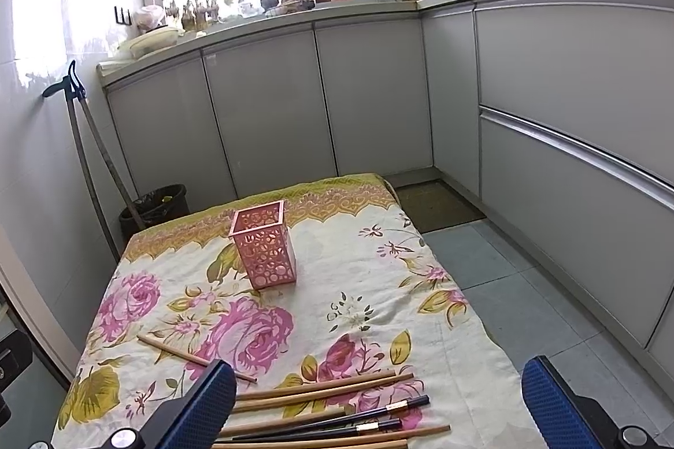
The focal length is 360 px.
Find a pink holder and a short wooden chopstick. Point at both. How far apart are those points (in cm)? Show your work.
Pink holder: pixel (259, 233), depth ≈ 45.9 cm
Short wooden chopstick: pixel (143, 337), depth ≈ 43.6 cm
Gap across the image ≈ 24.0 cm
Depth gap = 45.9 - 43.6 = 2.3 cm
Total distance = sqrt(gap across the image^2 + depth gap^2) = sqrt(24.0^2 + 2.3^2) = 24.1 cm
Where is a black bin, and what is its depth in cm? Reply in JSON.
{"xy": [166, 204], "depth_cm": 94.3}
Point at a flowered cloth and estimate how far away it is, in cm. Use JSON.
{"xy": [371, 300], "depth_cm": 46.1}
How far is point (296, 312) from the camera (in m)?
0.460
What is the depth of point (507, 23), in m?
0.687
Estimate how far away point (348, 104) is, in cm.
121.9
